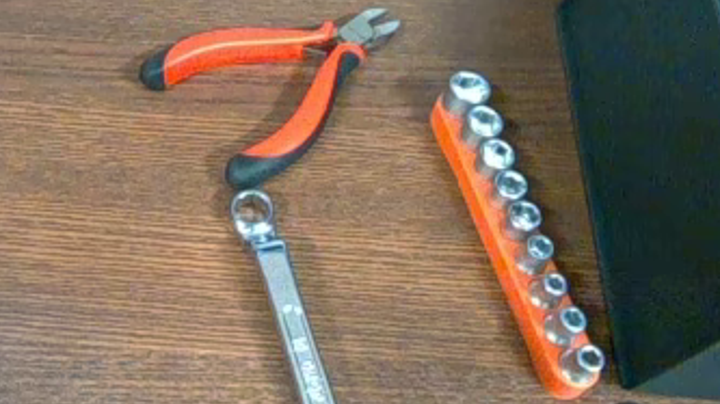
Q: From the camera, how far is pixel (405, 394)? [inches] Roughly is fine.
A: 9 inches
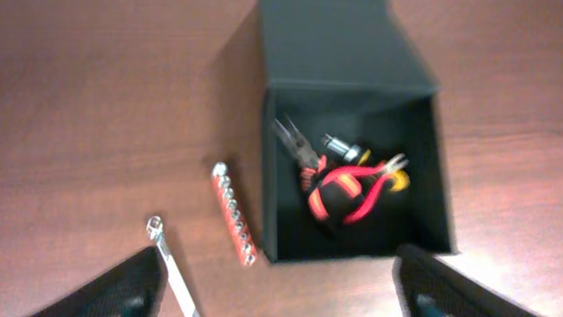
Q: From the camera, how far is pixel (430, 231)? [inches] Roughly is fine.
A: 13 inches
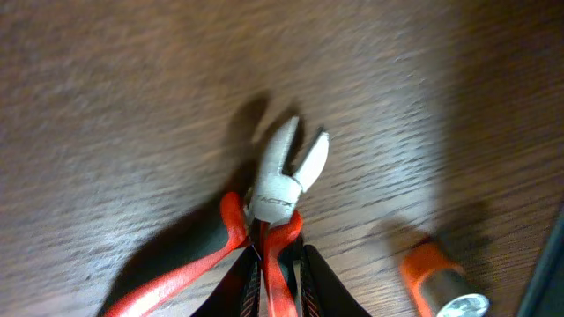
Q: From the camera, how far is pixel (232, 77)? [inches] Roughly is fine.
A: 3 inches
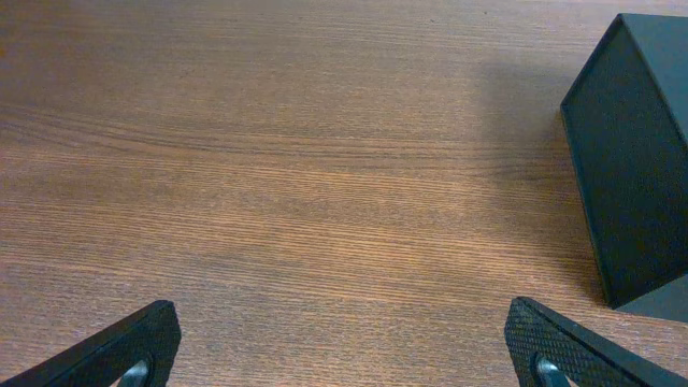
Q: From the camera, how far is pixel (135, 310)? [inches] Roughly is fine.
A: 8 inches
